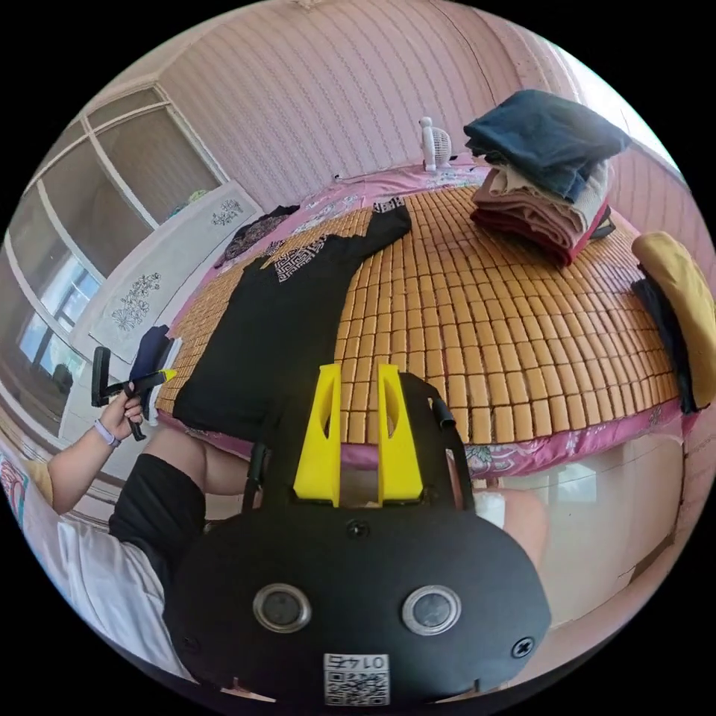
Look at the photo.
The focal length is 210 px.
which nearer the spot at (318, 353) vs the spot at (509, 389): The spot at (509, 389).
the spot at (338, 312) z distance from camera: 371 mm.
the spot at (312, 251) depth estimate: 567 mm.
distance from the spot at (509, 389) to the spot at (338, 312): 297 mm.
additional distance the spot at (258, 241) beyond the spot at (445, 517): 1012 mm.
